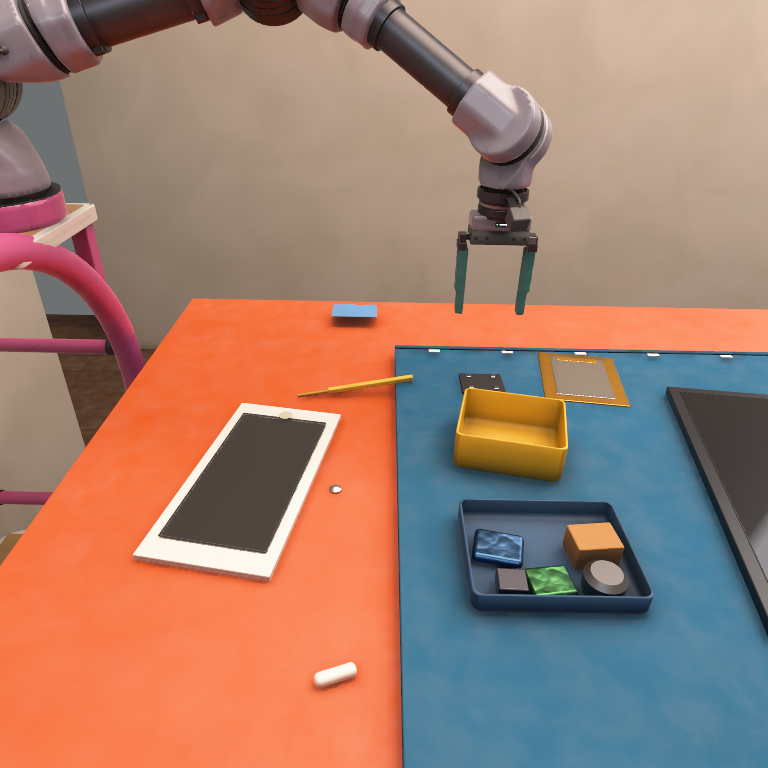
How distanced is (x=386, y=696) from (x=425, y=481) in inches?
11.04

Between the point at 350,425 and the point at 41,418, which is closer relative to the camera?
the point at 350,425

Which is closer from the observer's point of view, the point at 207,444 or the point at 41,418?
the point at 207,444

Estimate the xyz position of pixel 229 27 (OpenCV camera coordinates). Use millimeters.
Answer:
(-527, -1216, 2027)

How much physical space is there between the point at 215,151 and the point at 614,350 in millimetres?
1761

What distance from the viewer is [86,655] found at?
0.56 m

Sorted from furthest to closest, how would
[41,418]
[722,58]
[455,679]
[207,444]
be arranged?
[722,58] > [41,418] > [207,444] > [455,679]

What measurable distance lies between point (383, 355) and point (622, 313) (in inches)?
21.75

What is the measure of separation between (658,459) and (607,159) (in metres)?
1.78

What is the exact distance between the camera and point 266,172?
2.27 meters

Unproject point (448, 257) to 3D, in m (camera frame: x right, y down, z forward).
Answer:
(0.265, -0.519, 2.439)

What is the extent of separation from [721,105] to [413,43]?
6.282 feet

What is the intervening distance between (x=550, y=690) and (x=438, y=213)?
6.740ft

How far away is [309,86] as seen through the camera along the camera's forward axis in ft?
6.95

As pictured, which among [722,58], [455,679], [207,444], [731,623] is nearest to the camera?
[455,679]

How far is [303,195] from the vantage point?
2314mm

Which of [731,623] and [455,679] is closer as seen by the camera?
[455,679]

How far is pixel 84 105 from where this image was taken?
215.4cm

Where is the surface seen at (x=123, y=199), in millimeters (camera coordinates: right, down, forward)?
(-1020, -722, 2326)

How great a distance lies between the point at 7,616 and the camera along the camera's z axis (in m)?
0.60

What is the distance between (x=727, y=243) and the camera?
7.881ft

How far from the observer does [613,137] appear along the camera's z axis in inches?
86.59

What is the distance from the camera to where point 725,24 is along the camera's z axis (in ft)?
6.61
